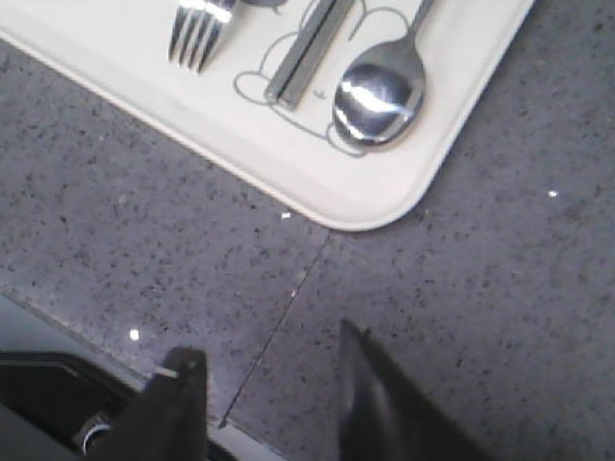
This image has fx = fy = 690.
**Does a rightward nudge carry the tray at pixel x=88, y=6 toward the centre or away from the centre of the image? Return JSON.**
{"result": "toward the centre"}

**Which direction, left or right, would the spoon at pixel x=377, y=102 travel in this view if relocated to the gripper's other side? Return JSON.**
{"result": "left"}

